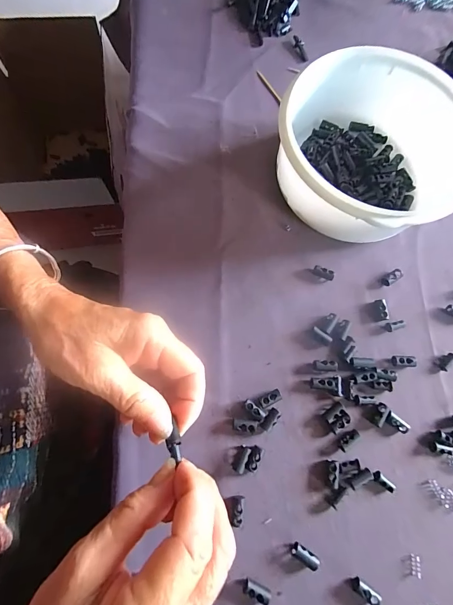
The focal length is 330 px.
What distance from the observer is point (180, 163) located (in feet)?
1.030

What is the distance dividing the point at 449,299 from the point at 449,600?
0.730 feet

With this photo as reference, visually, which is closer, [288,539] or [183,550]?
[183,550]

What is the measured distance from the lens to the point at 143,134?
0.316 meters

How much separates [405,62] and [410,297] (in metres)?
0.203

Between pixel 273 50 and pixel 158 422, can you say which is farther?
pixel 273 50

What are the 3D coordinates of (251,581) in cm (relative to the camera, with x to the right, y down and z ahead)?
(1.8, 19.1, 24.3)

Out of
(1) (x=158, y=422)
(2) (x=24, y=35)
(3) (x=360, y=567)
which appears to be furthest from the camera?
(2) (x=24, y=35)

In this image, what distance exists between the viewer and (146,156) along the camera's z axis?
0.312 meters

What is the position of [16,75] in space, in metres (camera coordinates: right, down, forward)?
(-0.469, -0.509, 0.698)

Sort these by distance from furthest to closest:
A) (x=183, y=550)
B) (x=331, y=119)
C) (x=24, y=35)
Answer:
(x=24, y=35) → (x=331, y=119) → (x=183, y=550)

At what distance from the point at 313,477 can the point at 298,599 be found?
0.247 ft

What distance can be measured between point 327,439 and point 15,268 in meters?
0.262

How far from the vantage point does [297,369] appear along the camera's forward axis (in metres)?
0.280

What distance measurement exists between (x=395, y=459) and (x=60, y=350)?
0.851ft

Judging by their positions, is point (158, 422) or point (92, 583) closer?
point (92, 583)

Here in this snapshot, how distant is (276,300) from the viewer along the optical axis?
293 millimetres

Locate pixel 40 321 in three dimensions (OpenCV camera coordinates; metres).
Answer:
(-0.111, 0.011, 0.197)

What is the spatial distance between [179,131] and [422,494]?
0.380 meters

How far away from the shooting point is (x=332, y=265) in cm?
30.0

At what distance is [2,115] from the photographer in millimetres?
773

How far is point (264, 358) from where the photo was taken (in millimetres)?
281

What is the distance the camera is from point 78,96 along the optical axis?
2.509 ft
